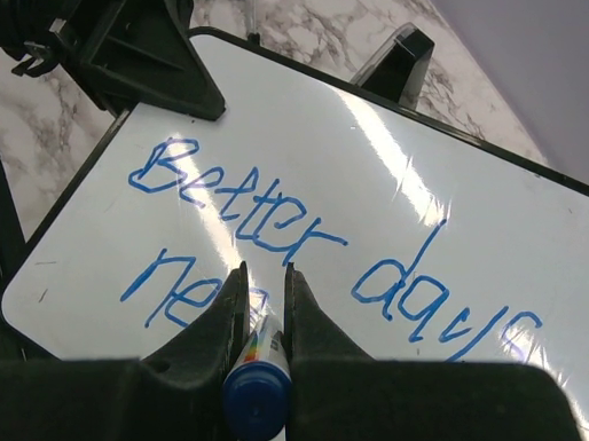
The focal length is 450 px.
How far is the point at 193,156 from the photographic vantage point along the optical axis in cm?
25.0

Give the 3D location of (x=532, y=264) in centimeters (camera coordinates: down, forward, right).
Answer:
(2.1, 22.0, 11.7)

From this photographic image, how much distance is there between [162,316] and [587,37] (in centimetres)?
63.5

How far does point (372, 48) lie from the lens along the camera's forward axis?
714 millimetres

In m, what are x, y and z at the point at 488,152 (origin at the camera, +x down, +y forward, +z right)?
(-0.037, 0.244, 0.105)

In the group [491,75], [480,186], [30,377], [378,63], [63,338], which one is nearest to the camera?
[30,377]

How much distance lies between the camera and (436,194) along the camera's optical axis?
23.5 cm

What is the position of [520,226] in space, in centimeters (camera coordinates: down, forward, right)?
(0.3, 22.8, 11.5)

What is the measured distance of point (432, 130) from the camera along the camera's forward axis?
0.819 ft

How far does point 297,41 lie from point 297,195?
526 millimetres

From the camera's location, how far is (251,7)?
2.319 feet

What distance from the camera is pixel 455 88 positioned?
709 mm

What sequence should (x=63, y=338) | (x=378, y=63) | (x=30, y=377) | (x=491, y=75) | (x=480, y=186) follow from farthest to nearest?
(x=491, y=75), (x=378, y=63), (x=480, y=186), (x=63, y=338), (x=30, y=377)

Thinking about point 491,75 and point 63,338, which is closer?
point 63,338

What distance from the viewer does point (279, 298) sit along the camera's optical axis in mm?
112

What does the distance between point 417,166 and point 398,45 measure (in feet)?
0.85

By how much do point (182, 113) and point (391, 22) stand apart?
0.60 metres

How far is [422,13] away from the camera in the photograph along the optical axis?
2.511ft

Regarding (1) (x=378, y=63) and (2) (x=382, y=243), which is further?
(1) (x=378, y=63)

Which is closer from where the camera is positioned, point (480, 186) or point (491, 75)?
point (480, 186)

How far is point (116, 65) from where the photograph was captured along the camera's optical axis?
0.842ft

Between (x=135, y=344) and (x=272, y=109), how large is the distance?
0.477ft

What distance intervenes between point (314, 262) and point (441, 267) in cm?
6.2
